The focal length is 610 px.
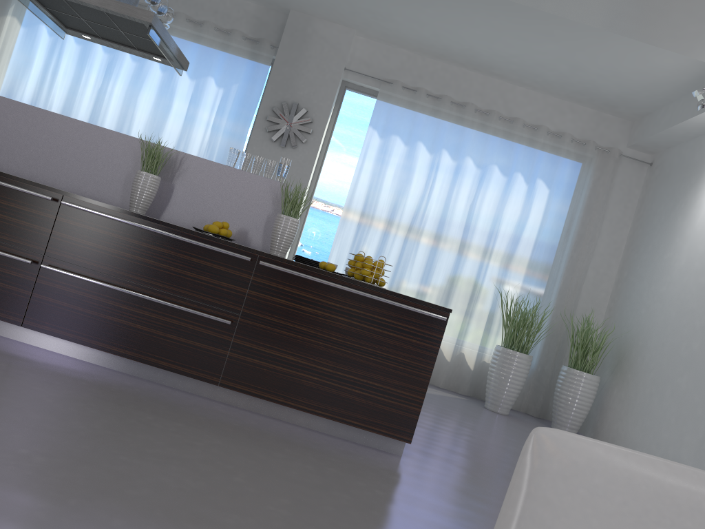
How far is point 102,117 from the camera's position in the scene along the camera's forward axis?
673cm

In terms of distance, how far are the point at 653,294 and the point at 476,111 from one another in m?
2.67

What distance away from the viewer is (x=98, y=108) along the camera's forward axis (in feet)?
22.0

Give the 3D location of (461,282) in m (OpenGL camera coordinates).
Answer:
(1.21, -0.20, -6.79)

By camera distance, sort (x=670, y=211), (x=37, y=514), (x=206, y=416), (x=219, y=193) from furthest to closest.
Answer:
(x=670, y=211) > (x=219, y=193) > (x=206, y=416) > (x=37, y=514)

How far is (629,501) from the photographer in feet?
0.86

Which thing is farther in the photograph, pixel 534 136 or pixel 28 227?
pixel 534 136

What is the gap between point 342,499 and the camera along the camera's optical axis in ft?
7.98

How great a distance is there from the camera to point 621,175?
22.7ft

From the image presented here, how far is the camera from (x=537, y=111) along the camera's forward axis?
6.90 metres

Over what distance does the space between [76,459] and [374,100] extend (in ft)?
18.6

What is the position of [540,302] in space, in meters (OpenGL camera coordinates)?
(1.88, -0.38, -6.13)

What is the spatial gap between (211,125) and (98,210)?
363 cm

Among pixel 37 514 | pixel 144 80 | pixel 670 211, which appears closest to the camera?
pixel 37 514

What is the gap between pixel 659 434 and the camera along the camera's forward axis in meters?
5.16

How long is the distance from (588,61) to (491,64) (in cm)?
107

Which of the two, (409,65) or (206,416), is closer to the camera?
(206,416)

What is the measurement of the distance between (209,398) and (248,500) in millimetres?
1273

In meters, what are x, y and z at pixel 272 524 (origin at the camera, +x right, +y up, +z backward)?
(-0.26, -0.85, -2.01)

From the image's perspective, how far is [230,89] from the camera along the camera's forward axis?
676 centimetres

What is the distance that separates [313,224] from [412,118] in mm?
1611

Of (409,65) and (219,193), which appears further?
(409,65)

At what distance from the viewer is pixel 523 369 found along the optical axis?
20.1 ft
